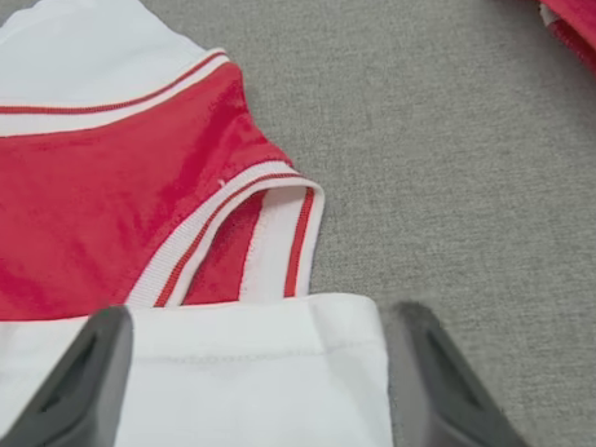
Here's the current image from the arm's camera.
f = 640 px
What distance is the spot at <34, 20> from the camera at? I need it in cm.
roughly 29.8 cm
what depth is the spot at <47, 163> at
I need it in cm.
roughly 23.1 cm
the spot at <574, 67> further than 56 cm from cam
no
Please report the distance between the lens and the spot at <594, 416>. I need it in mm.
roughly 169 mm
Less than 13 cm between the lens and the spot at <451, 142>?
no
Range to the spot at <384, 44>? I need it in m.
roughly 0.266 m
